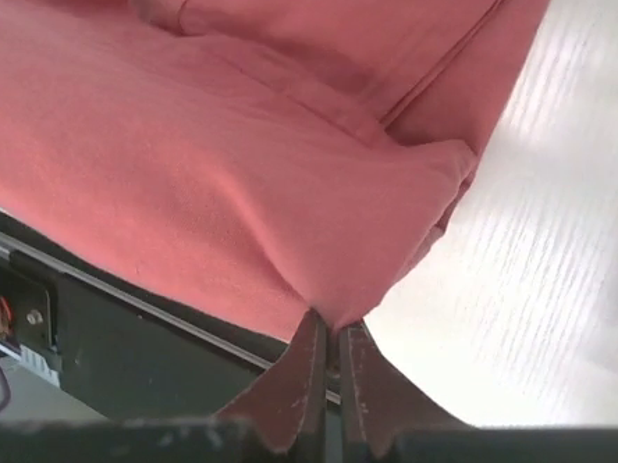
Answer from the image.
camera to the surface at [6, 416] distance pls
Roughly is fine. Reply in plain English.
The surface at [6, 416] sits about 617 mm away.
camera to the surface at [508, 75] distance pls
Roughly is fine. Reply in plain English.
The surface at [508, 75] sits about 271 mm away.
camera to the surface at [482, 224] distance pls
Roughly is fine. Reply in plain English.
The surface at [482, 224] sits about 302 mm away.
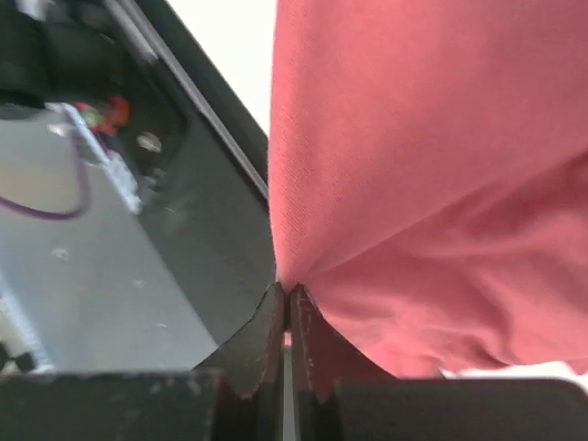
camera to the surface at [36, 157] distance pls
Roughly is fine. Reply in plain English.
The surface at [36, 157] sits about 467 mm away.
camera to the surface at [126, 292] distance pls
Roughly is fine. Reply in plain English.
The surface at [126, 292] sits about 435 mm away.
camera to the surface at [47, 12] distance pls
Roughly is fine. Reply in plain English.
The surface at [47, 12] sits about 325 mm away.
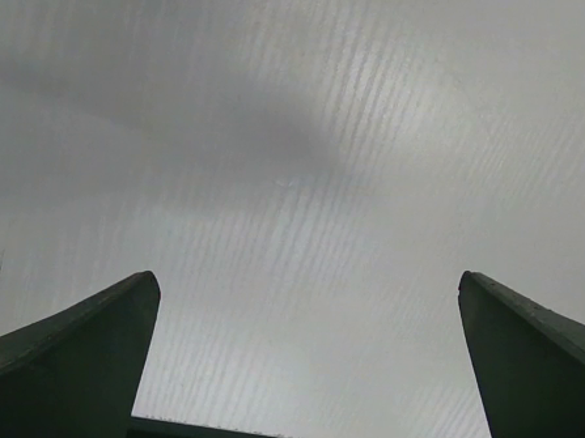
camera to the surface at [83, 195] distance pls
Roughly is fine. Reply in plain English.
The surface at [83, 195] sits about 181 mm away.
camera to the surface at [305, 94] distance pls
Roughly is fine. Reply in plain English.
The surface at [305, 94] sits about 181 mm away.
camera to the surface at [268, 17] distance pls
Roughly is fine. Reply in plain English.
The surface at [268, 17] sits about 169 mm away.
